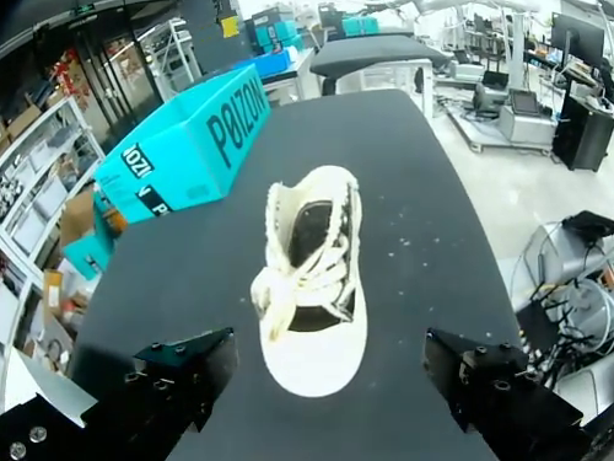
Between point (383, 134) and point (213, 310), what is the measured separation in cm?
42.0

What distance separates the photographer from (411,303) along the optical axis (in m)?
0.235

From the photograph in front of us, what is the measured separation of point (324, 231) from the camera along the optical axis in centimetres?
22.5

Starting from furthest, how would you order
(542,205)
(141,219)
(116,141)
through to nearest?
(116,141)
(542,205)
(141,219)

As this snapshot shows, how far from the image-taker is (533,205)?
1.053 meters

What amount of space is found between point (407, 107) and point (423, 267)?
0.446 meters

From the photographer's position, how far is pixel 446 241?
0.884 feet

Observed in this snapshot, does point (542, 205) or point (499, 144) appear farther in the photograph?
point (499, 144)

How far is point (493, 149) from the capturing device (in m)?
1.446

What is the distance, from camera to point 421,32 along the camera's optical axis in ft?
9.936

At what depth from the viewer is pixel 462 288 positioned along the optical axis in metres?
0.227

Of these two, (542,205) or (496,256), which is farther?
(542,205)

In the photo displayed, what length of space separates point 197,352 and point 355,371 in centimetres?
17.6

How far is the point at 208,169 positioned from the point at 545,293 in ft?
3.638

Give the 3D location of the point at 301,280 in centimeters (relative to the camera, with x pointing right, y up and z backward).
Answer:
(-0.4, -3.8, -19.3)

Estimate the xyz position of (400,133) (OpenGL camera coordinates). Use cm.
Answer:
(17.7, 19.0, -45.4)

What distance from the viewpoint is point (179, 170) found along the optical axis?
394 millimetres

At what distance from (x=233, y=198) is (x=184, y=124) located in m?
0.155

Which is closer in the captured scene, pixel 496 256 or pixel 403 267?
pixel 403 267

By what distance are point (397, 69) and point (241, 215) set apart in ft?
3.760

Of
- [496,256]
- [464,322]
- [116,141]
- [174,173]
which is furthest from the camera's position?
[116,141]

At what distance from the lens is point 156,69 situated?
299.2cm

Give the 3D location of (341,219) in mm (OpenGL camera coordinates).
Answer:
(28, 9, -209)
